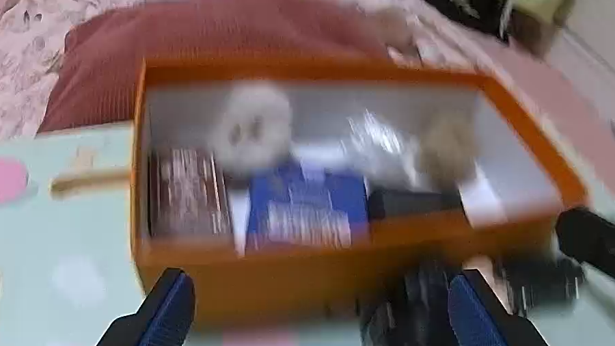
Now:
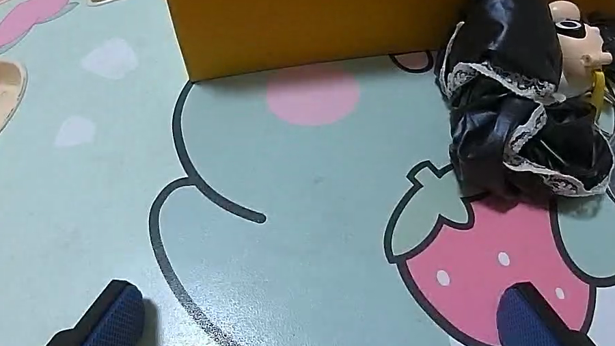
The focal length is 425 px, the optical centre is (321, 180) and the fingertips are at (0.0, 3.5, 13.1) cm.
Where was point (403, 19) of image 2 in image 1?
[339, 284]
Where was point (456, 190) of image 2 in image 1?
out of view
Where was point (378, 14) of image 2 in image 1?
[319, 284]
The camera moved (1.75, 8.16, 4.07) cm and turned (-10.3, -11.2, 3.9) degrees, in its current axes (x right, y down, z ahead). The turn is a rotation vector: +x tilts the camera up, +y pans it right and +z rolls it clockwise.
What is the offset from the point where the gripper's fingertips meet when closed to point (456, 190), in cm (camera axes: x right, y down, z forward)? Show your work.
In image 1: out of view, so can't triangulate
Estimated depth ≈ 14.3 cm
Right of the camera ≈ 4.7 cm
Down from the camera ≈ 0.3 cm
Offset = (right, down, depth) − fingertips = (4.7, 0.3, 14.3) − (0.0, 3.5, 13.1) = (4.7, -3.2, 1.2) cm
Would closing now pinch that exact spot? no
